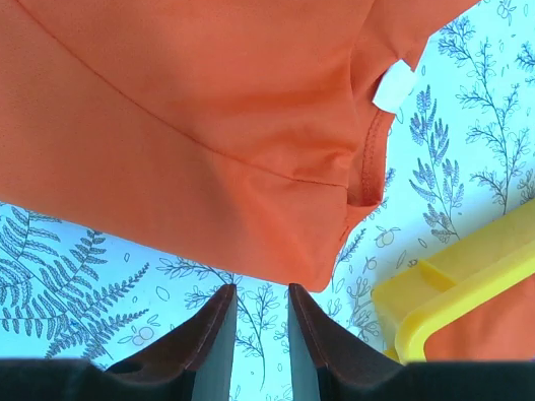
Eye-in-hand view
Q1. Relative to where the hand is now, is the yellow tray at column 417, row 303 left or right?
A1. right

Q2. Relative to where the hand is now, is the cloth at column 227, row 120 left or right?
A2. left

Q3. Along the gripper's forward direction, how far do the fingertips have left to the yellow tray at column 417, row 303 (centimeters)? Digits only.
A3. 4.4

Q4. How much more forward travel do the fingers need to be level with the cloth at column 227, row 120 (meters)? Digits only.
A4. 0.090

